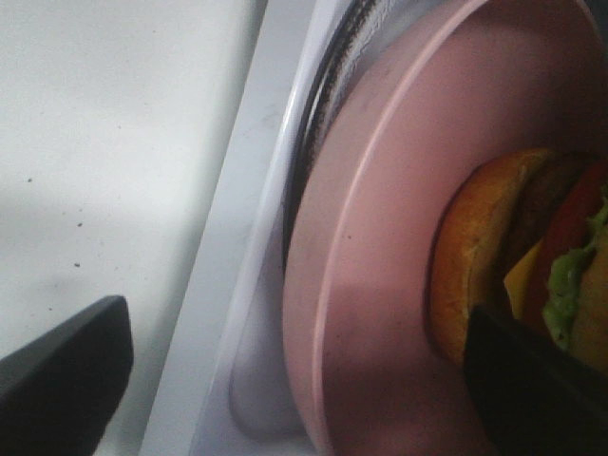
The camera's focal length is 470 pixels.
Q1. How far does the camera sit from the pink plate at [389, 199] in cm? Just the number.
A1. 18.5

Q2. What's the z-distance of the burger at [537, 242] from the camera in cm? Just the number.
A2. 17.4

Q3. Say the depth of the point at [367, 321]. Measure in cm. Just the number.
A3. 18.9

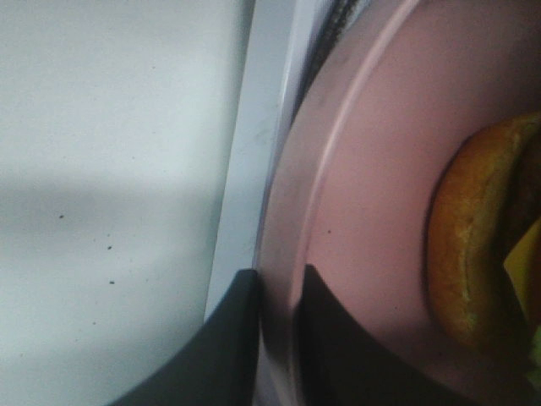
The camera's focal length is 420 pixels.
Q4. How far does the camera sit from the plate at [372, 168] in cm? Just the number.
A4. 14.1

Q5. What's the z-distance of the point at [429, 359] from the camera in cm? Just the number.
A5. 16.7

Q6. Say the depth of the point at [445, 246]. Measure in cm. Just the number.
A6. 16.3

